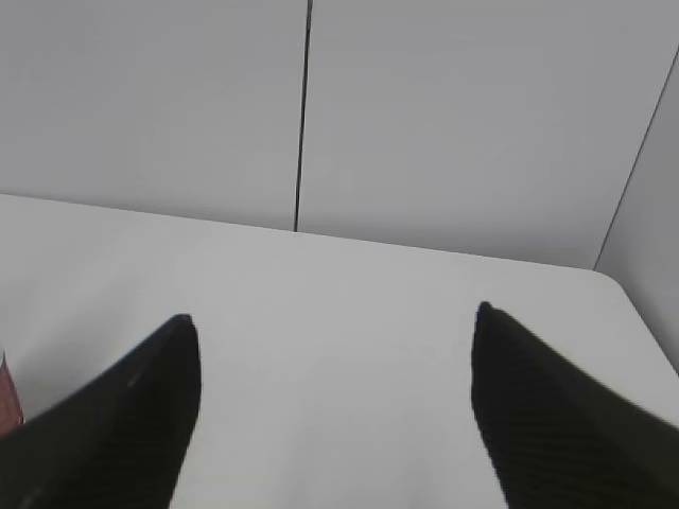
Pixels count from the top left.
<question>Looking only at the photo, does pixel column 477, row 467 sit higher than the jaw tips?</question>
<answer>no</answer>
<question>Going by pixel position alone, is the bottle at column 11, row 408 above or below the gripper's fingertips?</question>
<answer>below</answer>
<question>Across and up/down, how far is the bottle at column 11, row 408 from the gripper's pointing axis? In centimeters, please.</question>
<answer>left by 19.1 centimeters, then down by 14.9 centimeters</answer>
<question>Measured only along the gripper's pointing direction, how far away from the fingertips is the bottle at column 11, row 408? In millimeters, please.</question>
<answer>146 millimeters</answer>
